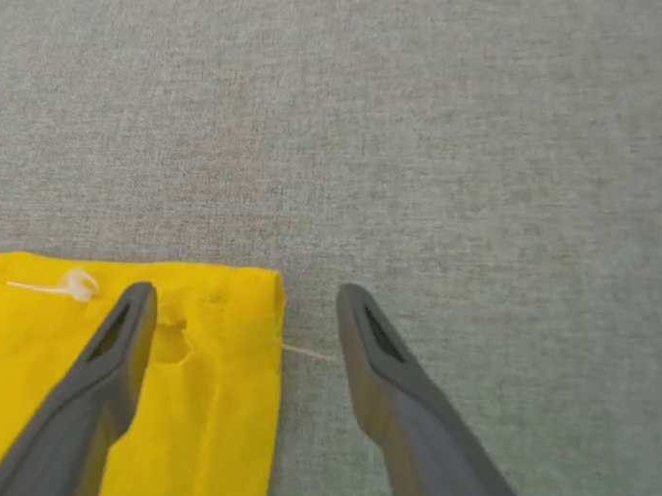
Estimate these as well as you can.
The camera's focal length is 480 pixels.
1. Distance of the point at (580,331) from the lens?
12 cm.
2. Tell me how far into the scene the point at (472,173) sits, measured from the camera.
About 14 cm from the camera.
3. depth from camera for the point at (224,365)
12 cm or so.
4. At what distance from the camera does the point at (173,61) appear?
Looks like 18 cm.
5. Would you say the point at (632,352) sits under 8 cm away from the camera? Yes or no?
no
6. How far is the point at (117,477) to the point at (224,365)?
4 cm
